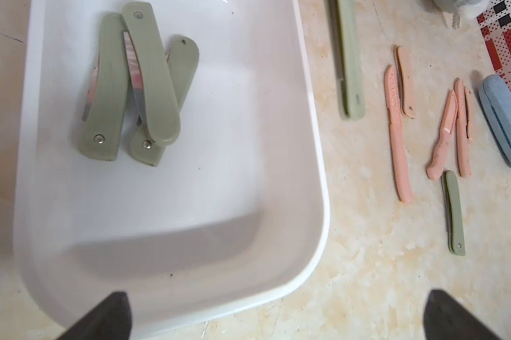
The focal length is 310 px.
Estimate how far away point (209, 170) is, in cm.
23.4
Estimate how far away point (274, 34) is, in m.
0.256
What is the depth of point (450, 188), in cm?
39.6
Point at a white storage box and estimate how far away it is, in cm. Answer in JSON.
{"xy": [213, 310], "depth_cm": 15.3}
